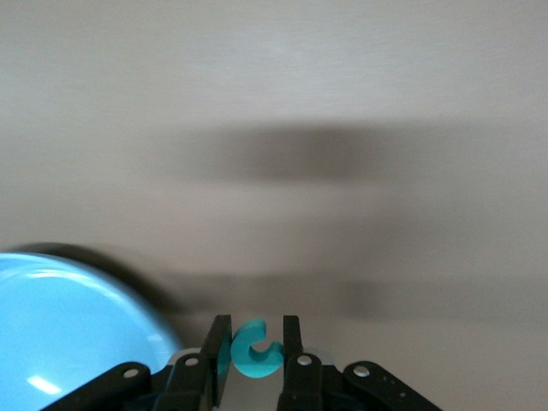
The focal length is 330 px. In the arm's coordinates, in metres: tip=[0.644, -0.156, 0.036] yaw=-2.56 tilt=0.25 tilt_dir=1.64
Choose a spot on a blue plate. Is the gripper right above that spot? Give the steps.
Blue plate: pixel (68, 335)
Spot straight below the gripper: (255, 334)
Error right in the image ≈ -0.142 m
Error up in the image ≈ -0.041 m
Image right, in the arm's axes = (cos(yaw), sin(yaw)) = (cos(-2.56), sin(-2.56)) = (-0.836, -0.549)
Image up, in the arm's axes = (-sin(yaw), cos(yaw)) = (0.549, -0.836)
Move = error right × image right + error up × image up = -0.142 × (-0.836, -0.549) + (-0.041) × (0.549, -0.836) = (0.096, 0.112) m
Goal = tip + move = (0.644, -0.156) + (0.096, 0.112) = (0.740, -0.044) m
Length of the move = √(0.096² + 0.112²) = 0.148 m
Lined up (within 0.02 m)? 0.148 ≥ 0.02, so no
